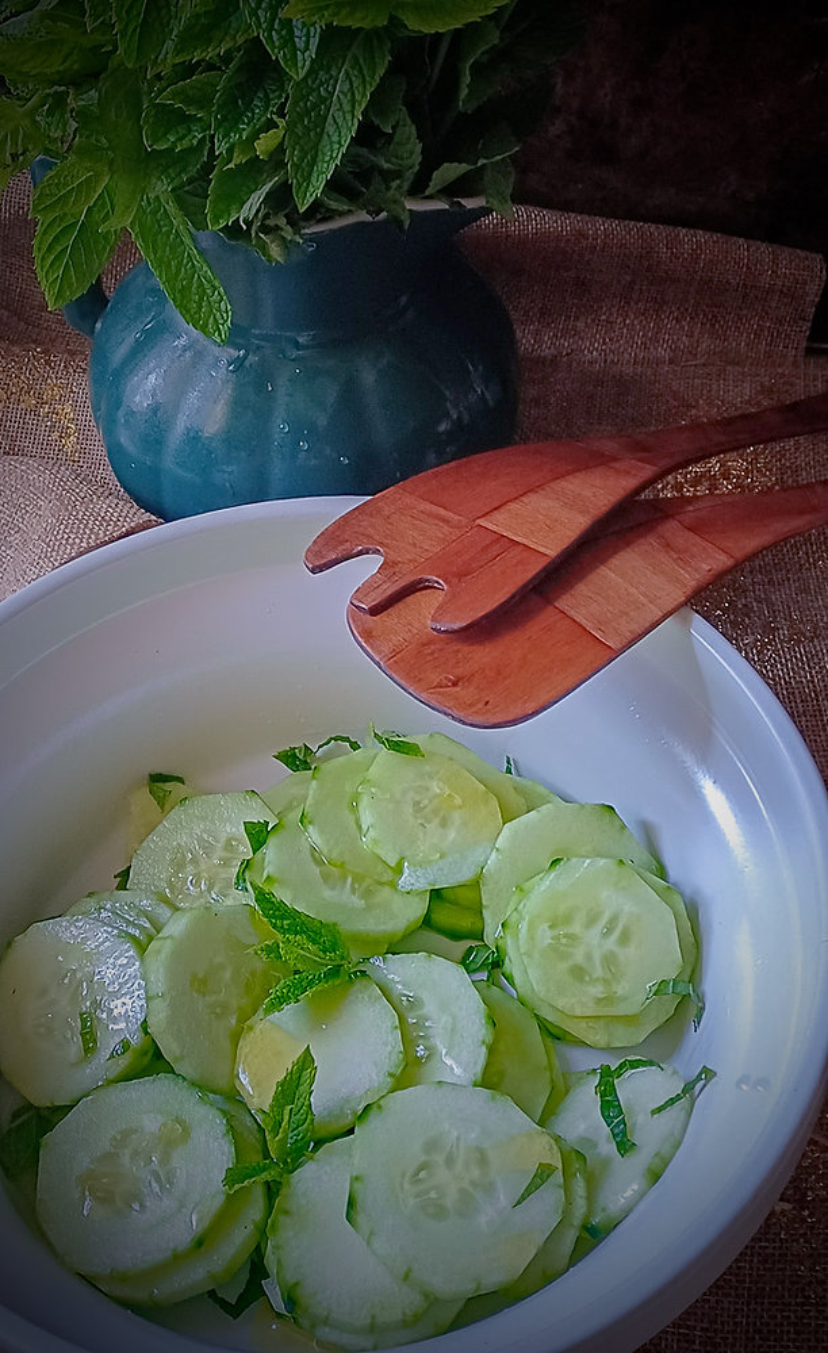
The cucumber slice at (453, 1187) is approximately 4.8cm in width.
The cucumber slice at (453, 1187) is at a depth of 44.7cm.
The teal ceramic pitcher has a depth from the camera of 56.3cm.
